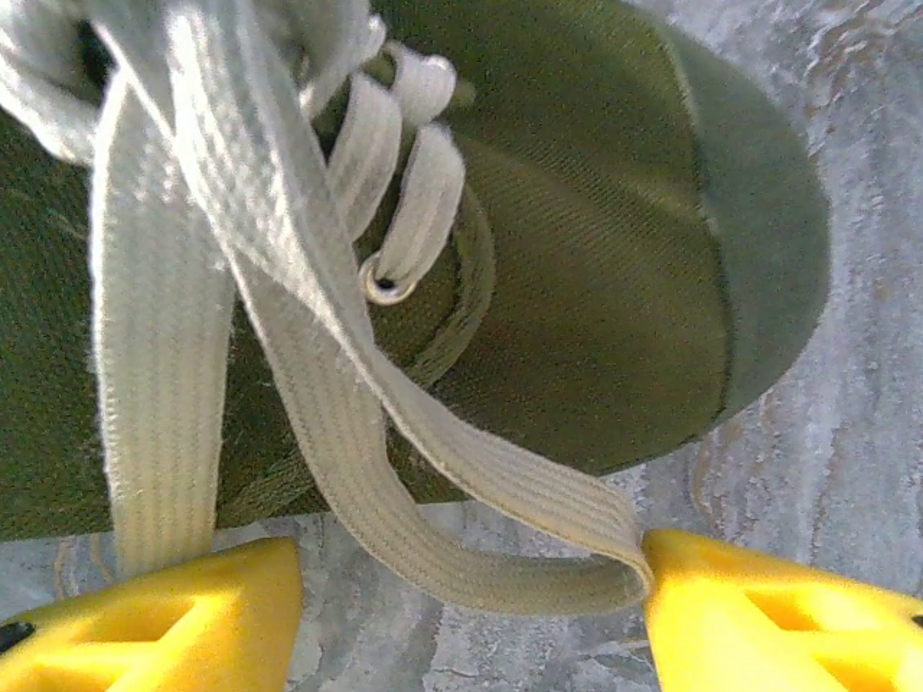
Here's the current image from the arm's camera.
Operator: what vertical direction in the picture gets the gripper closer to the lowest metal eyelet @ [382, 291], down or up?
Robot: up
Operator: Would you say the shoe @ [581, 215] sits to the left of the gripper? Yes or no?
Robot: no
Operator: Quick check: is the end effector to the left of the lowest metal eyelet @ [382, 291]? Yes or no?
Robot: no
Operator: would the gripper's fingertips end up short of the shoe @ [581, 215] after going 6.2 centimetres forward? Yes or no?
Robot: no
